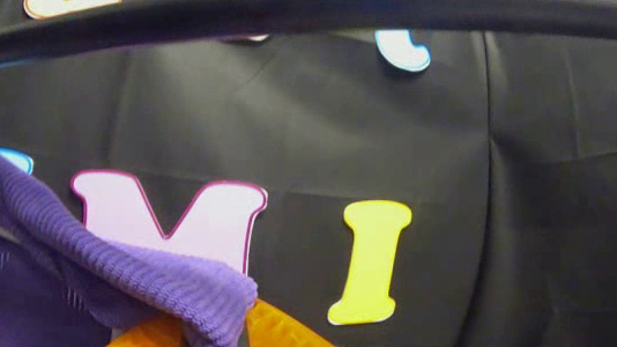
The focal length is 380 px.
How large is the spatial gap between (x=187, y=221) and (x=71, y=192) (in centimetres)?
20.4

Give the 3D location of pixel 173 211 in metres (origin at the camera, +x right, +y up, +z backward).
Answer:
(-0.214, -0.073, -0.565)

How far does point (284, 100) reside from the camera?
25.99 inches

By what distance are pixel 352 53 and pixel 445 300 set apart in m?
0.639

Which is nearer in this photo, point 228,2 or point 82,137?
point 228,2

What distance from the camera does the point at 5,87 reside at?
47.3 cm

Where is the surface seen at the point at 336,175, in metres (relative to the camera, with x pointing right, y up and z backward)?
(0.052, -0.004, -0.673)

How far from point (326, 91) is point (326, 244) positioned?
1.051 feet

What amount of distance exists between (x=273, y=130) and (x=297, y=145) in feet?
0.174

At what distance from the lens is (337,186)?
26.39 inches

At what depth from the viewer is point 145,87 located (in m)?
0.575

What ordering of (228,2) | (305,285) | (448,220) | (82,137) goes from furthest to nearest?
(448,220) > (305,285) > (82,137) > (228,2)

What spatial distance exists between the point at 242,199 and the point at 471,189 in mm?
539

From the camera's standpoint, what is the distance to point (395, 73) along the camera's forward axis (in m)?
0.761

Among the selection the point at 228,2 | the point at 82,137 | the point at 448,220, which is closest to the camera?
the point at 228,2

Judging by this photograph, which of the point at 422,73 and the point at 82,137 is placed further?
the point at 422,73

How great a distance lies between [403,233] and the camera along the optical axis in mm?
713

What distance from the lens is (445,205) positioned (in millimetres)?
768

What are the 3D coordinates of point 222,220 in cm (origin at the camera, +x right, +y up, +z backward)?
(-13.6, -8.8, -58.3)

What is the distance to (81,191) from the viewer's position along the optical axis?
0.514 m

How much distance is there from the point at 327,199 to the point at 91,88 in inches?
18.70

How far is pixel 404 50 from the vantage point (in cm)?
77.5

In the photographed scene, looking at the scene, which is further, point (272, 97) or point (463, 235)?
point (463, 235)
